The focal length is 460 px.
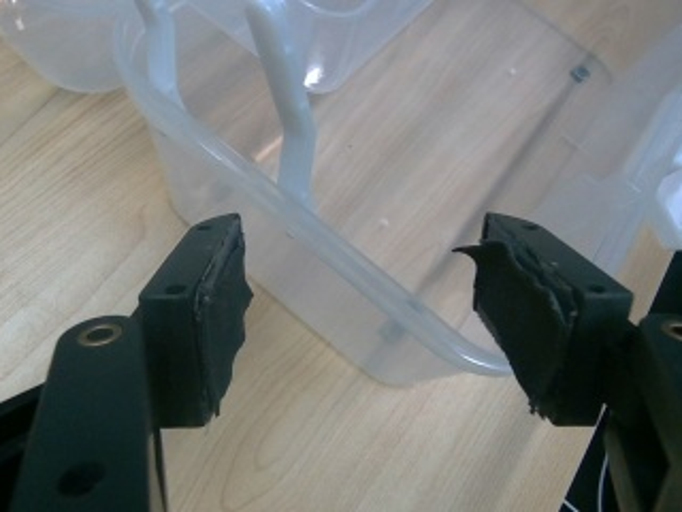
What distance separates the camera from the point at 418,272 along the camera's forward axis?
10.17 inches

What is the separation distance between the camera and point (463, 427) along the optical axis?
23.2 cm

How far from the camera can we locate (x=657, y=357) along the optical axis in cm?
6.6

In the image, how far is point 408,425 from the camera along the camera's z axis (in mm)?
227

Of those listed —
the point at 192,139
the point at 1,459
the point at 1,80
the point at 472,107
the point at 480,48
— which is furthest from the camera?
the point at 480,48

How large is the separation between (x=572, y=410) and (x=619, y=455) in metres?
0.01

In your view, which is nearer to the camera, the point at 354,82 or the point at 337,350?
the point at 337,350

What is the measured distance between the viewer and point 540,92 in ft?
1.09

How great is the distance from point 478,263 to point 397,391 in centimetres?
13.8

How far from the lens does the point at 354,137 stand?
0.925 feet

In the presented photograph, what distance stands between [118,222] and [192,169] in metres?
0.07

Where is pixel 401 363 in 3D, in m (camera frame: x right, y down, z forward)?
(0.028, 0.051, 0.218)

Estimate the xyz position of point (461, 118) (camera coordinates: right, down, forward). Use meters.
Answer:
(0.079, -0.091, 0.306)

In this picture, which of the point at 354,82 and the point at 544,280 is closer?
the point at 544,280

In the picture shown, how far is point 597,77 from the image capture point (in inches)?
13.79

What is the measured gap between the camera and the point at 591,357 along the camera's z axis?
3.07 inches

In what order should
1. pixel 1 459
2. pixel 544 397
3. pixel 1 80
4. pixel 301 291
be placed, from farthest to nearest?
pixel 1 80
pixel 301 291
pixel 544 397
pixel 1 459

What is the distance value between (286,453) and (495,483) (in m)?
0.10

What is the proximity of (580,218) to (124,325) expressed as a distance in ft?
0.64

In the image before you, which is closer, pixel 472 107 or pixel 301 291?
pixel 301 291

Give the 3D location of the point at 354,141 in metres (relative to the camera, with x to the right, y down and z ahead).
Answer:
(0.008, -0.069, 0.281)

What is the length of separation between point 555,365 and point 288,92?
9.5cm

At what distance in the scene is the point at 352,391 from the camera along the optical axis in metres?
0.23
